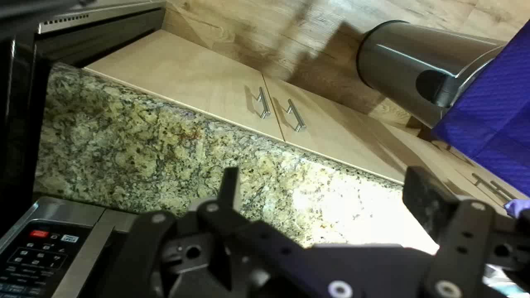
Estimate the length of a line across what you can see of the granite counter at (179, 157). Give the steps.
True size ≈ 65.3 cm
Edge pixels: (42, 126), (397, 207)
Apparent size = √((397 − 42)² + (207 − 126)²) = 364 px
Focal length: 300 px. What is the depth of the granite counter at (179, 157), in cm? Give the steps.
Depth = focal length × true size ÷ apparent size = 300 × 65.3 ÷ 364 = 53.8 cm
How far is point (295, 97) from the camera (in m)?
1.06
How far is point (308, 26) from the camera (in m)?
1.26
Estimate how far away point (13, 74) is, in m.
0.41
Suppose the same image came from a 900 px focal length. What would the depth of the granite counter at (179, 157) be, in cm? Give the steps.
Depth = focal length × true size ÷ apparent size = 900 × 65.3 ÷ 364 = 161.5 cm
